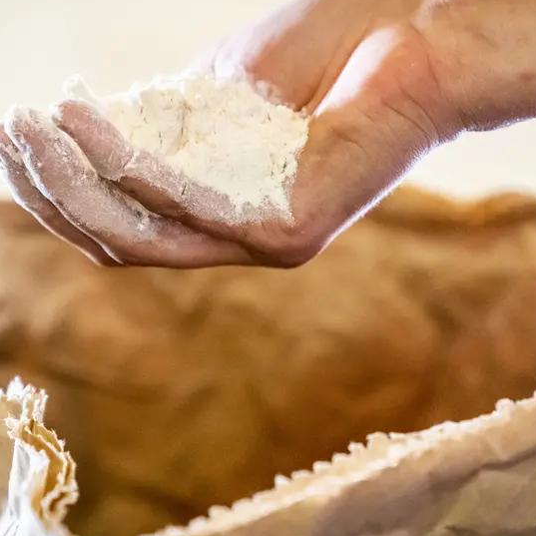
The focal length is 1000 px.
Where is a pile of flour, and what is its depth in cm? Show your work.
Pixel: (212, 137)
Opposite edges: (68, 79), (295, 171)
Apparent size = √((295 - 68)² + (171 - 79)²) = 245 px
True size ≈ 8.3 cm
Depth = focal length · true size / apparent size = 1000 · 8.3 / 245 = 33.9 cm
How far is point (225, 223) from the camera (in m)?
0.337
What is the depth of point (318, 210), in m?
0.339
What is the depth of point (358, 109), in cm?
33.8
